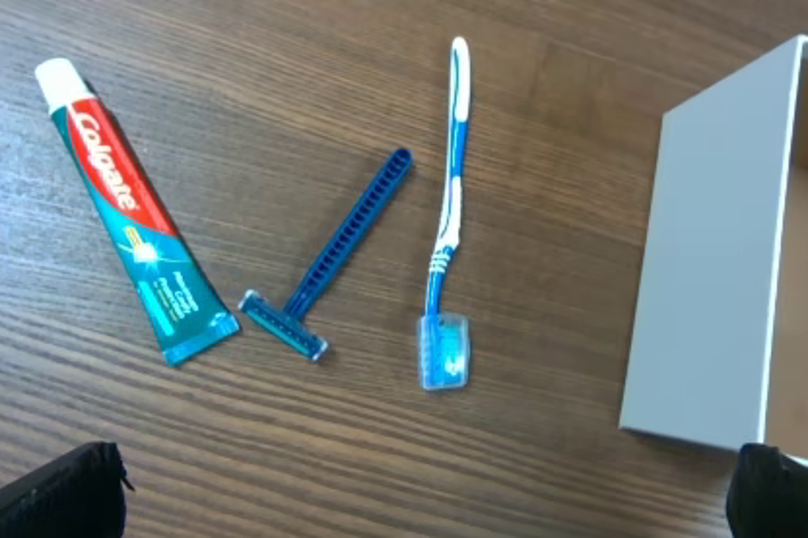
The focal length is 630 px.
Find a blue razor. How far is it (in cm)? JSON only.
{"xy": [280, 321], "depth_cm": 29.3}
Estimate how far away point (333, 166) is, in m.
0.320
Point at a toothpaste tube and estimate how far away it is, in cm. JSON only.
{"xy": [193, 321], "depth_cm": 28.5}
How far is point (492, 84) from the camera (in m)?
0.350
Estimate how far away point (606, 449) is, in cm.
33.2
